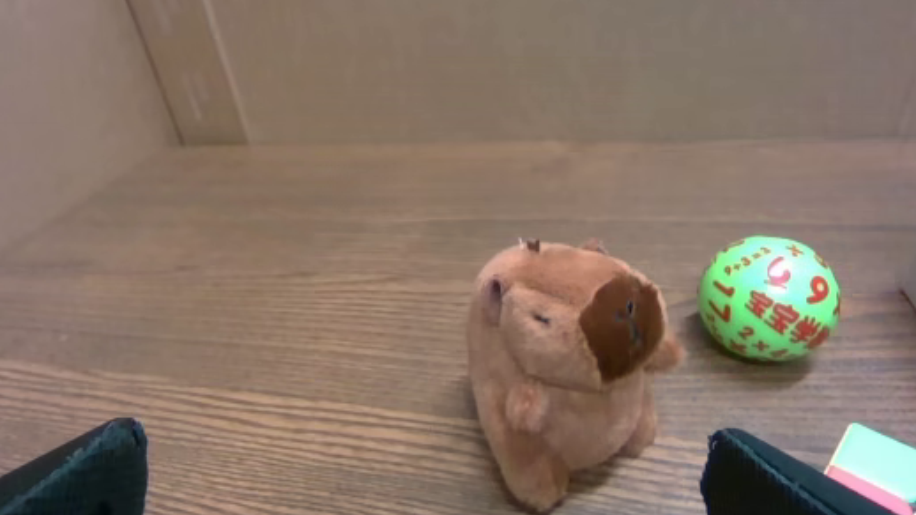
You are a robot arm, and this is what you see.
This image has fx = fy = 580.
<question>If this photo were rotated 90 degrees counterclockwise, would the brown plush animal @ 572,342 end up below or above the green ball @ 768,287?</question>
<answer>below</answer>
<question>If a cloth were dragged sideways across the view toward the left, which would be the final one it met, the green ball @ 768,287 or the brown plush animal @ 572,342?</question>
<answer>the brown plush animal</answer>
